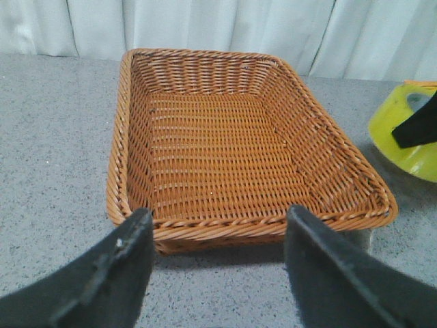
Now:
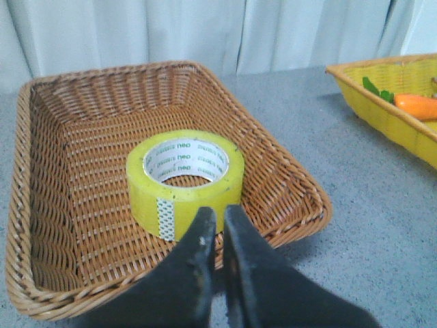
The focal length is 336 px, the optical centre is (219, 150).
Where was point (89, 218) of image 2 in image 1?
[166, 173]
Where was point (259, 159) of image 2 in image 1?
[329, 154]
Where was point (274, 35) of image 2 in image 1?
[354, 44]
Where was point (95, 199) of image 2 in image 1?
[173, 159]
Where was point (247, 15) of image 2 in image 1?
[332, 20]
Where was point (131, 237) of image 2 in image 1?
[201, 196]
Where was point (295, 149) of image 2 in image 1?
hidden
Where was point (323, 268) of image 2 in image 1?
hidden
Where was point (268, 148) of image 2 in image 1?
[340, 145]
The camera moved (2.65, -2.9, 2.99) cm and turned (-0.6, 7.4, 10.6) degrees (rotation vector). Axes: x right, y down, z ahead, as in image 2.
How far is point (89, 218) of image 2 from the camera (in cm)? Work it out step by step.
Match in image 1: (166, 173)
Lens distortion: small
With the camera's turn undone = (166, 173) rotated by (0.6, -7.4, -10.6) degrees = (126, 184)
Parallax in x = 126 - 89 = 37 px
Pixels from centre = 126 - 219 = -93 px
Depth = (focal length * move right - pixels from centre * move ahead) / parallax = (336 * 2.65 - (-93) * 2.99) / 37 = (890.4 - (-278.07)) / 37 = 1168.47 / 37 = 31.6 cm
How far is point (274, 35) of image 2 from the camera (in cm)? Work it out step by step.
Match in image 1: (354, 44)
Lens distortion: small
With the camera's turn undone = (354, 44) rotated by (0.6, -7.4, -10.6) degrees = (285, 26)
Parallax in x = 285 - 274 = 11 px
Pixels from centre = 285 - 219 = 66 px
Depth = (focal length * move right - pixels from centre * move ahead) / parallax = (336 * 2.65 - 66 * 2.99) / 11 = (890.4 - 197.34) / 11 = 693.06 / 11 = 63.0 cm
